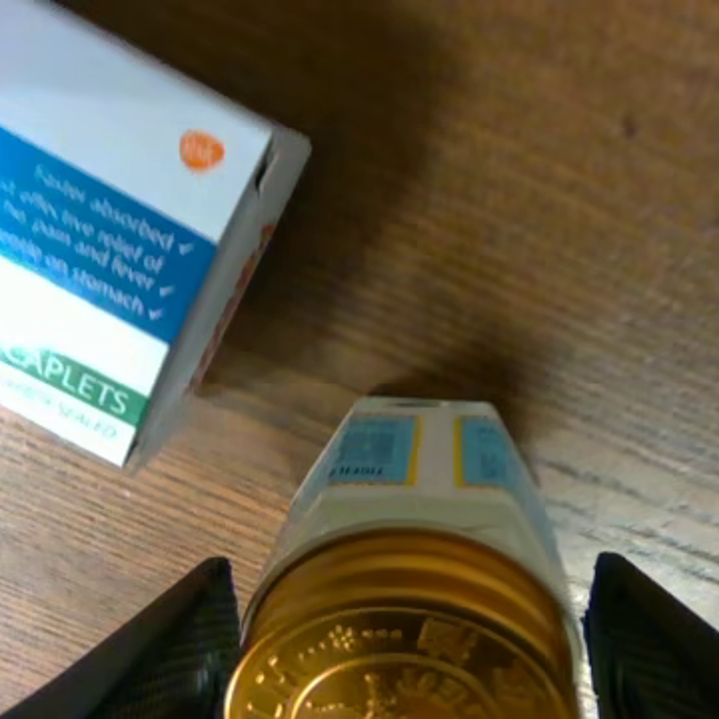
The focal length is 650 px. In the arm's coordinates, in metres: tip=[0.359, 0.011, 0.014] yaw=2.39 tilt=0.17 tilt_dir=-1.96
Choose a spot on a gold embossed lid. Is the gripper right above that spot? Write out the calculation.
Gold embossed lid: at (406, 628)
Where the gripper would land: (422, 507)
Offset right in the picture ≈ 0.000 m
Offset up in the picture ≈ 0.013 m (measured parallel to the ground, though from here the point appears below the landing spot)
Picture right, in the arm's axes = (cos(yaw), sin(yaw)) = (cos(2.39), sin(2.39)) = (-0.731, 0.683)
Picture up, in the arm's axes = (-sin(yaw), cos(yaw)) = (-0.683, -0.731)
Move = offset right × picture right + offset up × picture up = 0.000 × (-0.731, 0.683) + 0.013 × (-0.683, -0.731) = (-0.009, -0.010) m
Goal = tip + move = (0.359, 0.011) + (-0.009, -0.010) = (0.350, 0.001) m
Distance to move = √((-0.009)² + (-0.010)²) = 0.013 m
Lined up (within 0.02 m)? 0.013 < 0.02, so yes
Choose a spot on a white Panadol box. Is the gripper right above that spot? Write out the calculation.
White Panadol box: at (32, 192)
Where the gripper would land: (422, 507)
Offset right in the picture ≈ -0.044 m
Offset up in the picture ≈ 0.056 m
Picture right, in the arm's axes = (cos(yaw), sin(yaw)) = (cos(2.39), sin(2.39)) = (-0.731, 0.683)
Picture up, in the arm's axes = (-sin(yaw), cos(yaw)) = (-0.683, -0.731)
Move = offset right × picture right + offset up × picture up = -0.044 × (-0.731, 0.683) + 0.056 × (-0.683, -0.731) = (-0.006, -0.071) m
Goal = tip + move = (0.359, 0.011) + (-0.006, -0.071) = (0.353, -0.060) m
Distance to move = √((-0.006)² + (-0.071)²) = 0.071 m
Lined up (within 0.02 m)? 0.071 ≥ 0.02, so no
